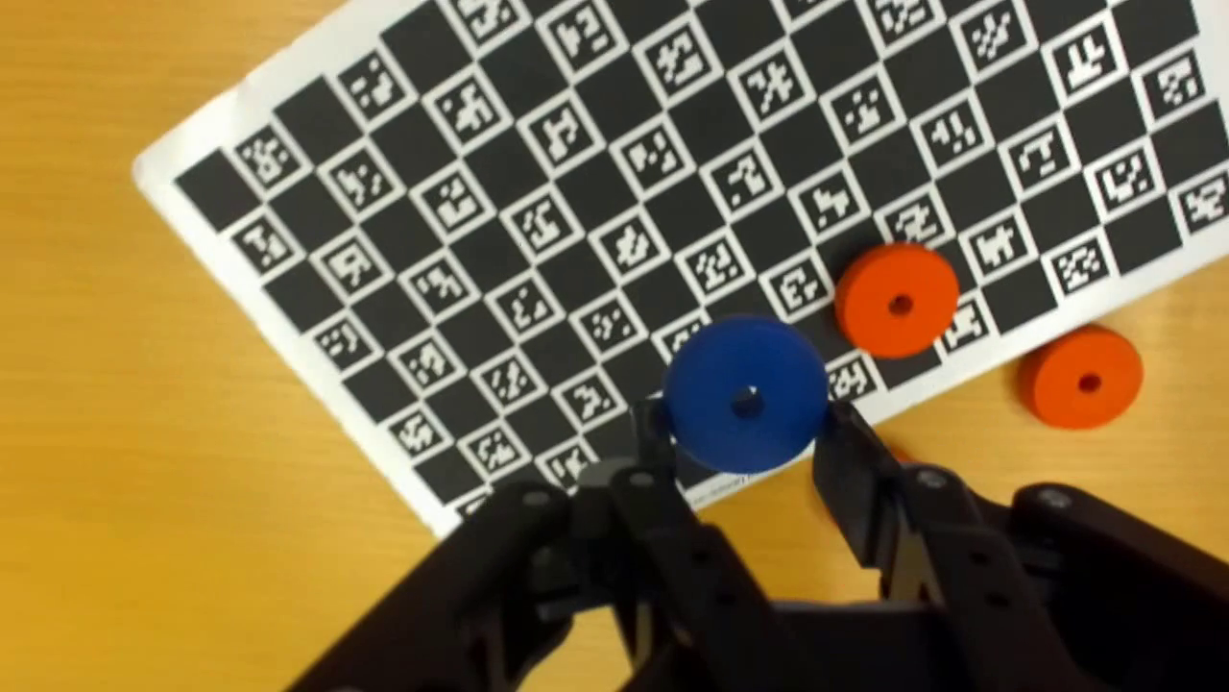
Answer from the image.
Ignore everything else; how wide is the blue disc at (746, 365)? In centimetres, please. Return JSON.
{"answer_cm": 3.8}
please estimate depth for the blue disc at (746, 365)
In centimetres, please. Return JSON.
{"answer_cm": 16.1}
